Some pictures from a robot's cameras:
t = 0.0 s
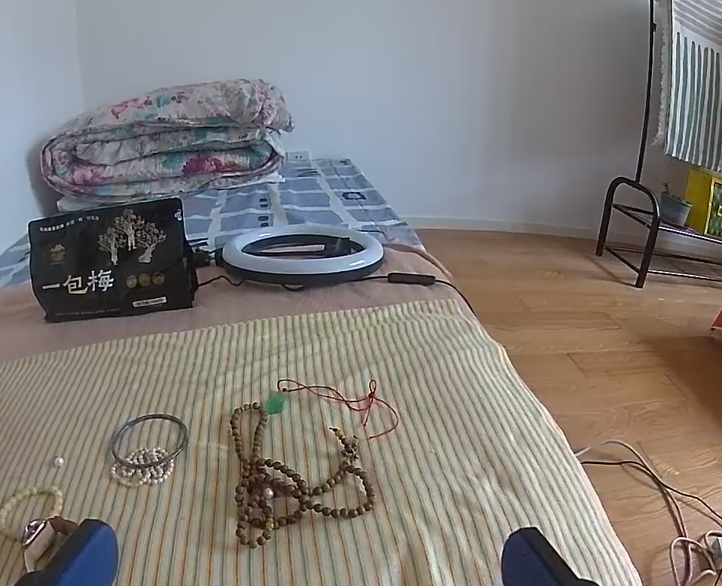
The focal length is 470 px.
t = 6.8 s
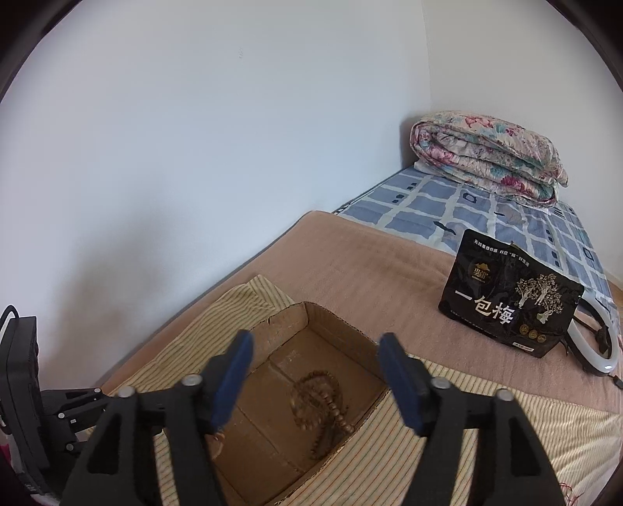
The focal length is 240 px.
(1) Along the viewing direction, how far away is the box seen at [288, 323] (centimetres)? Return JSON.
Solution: {"value_cm": 33.6}
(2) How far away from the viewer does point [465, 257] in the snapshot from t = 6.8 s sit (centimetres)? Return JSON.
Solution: {"value_cm": 30.5}
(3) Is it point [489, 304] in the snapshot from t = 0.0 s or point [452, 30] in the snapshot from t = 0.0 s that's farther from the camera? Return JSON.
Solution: {"value": "point [452, 30] in the snapshot from t = 0.0 s"}
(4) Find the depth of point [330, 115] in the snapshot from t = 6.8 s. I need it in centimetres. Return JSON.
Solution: {"value_cm": 54.2}
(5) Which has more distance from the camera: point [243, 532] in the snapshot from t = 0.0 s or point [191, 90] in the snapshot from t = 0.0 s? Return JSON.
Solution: {"value": "point [191, 90] in the snapshot from t = 0.0 s"}
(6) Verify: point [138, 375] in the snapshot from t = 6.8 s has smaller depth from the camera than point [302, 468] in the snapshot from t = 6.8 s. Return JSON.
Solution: {"value": false}
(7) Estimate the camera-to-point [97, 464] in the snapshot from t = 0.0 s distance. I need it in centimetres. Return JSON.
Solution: {"value_cm": 33.4}
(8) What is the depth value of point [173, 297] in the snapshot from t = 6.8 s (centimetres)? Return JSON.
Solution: {"value_cm": 41.4}
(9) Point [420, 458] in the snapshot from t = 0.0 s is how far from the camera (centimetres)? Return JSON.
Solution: {"value_cm": 37.0}
